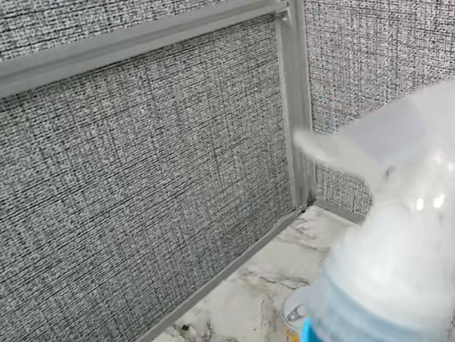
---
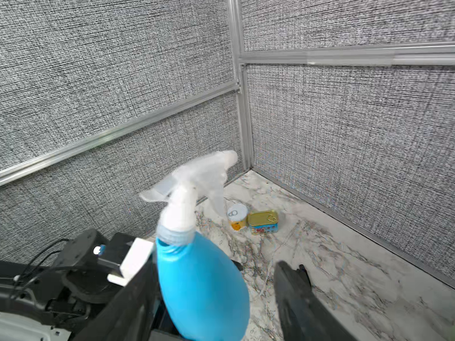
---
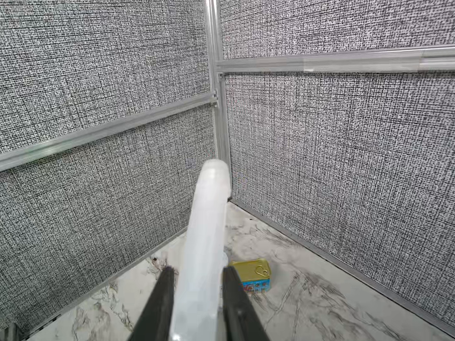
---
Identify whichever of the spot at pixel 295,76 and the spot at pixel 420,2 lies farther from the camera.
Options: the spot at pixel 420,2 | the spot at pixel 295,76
the spot at pixel 295,76
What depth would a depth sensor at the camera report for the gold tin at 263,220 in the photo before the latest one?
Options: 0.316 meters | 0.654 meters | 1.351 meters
0.654 meters
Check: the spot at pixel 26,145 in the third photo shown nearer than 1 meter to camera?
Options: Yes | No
Yes
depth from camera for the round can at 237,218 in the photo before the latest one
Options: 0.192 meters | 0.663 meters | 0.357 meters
0.663 meters
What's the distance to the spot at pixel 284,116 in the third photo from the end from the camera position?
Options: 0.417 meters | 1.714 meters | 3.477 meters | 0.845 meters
0.845 meters
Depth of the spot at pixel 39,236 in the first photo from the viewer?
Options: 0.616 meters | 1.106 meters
0.616 meters
